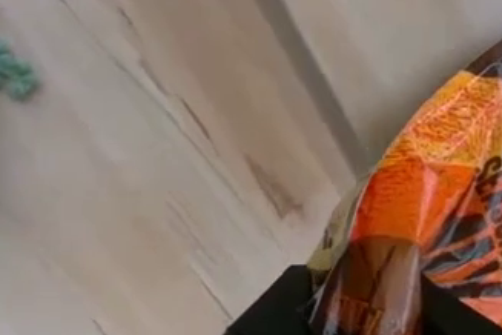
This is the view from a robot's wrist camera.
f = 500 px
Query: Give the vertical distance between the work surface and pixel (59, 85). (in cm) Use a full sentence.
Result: Relative to the work surface, the height of pixel (59, 85) is 0.0cm.
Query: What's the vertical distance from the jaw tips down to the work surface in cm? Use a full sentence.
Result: To bring its tips level with the work surface, the hand must descend 15.5cm.
